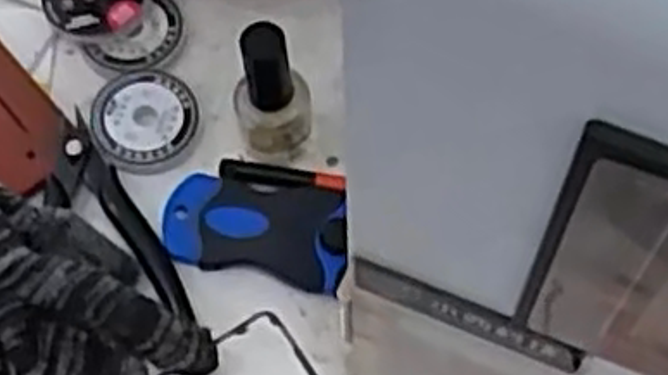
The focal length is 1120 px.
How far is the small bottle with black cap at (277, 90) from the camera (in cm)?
46.6
